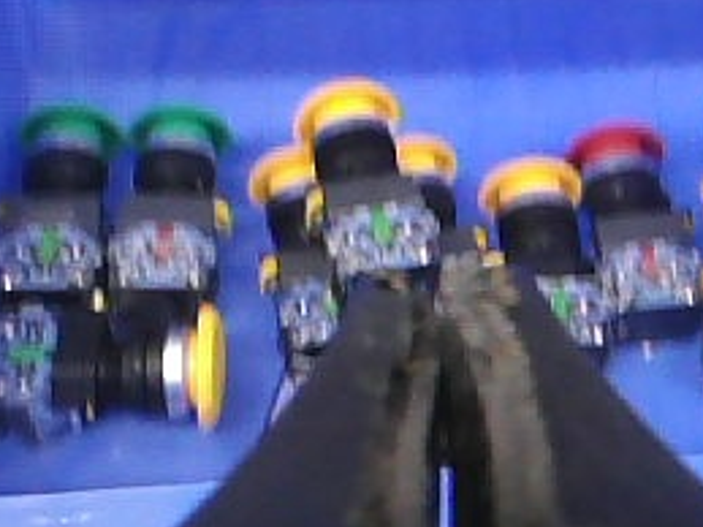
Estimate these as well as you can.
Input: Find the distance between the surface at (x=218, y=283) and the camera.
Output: 48.0 centimeters
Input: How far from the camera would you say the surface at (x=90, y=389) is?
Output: 43.5 centimeters
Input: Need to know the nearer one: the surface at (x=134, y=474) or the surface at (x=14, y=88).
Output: The surface at (x=134, y=474)
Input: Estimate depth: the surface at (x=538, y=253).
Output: 46.4 centimeters
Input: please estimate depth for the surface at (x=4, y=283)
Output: 45.3 centimeters
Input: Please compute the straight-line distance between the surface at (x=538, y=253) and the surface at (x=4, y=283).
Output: 17.9 centimeters
